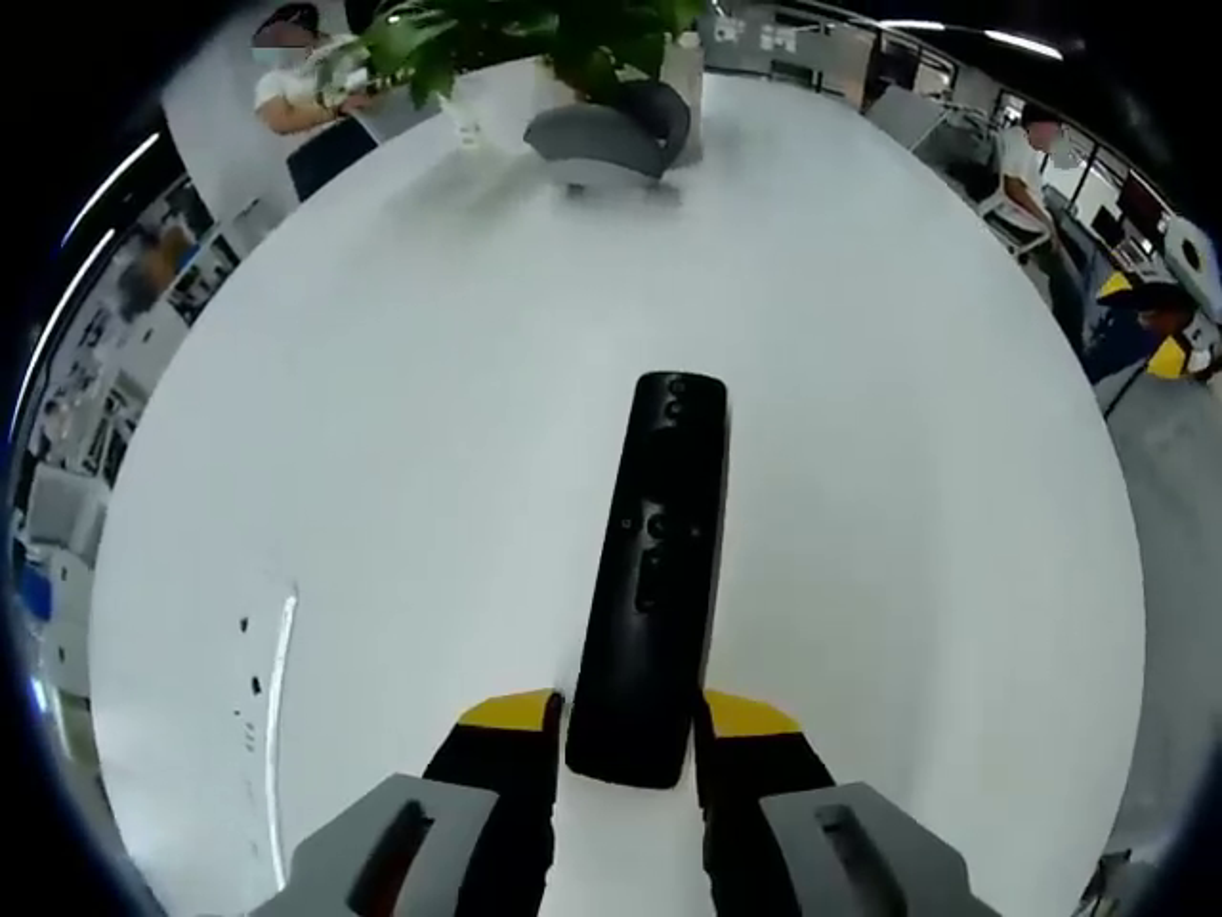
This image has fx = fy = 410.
the long black remote width (real) ... 39 millimetres
range to the long black remote ... 125 millimetres
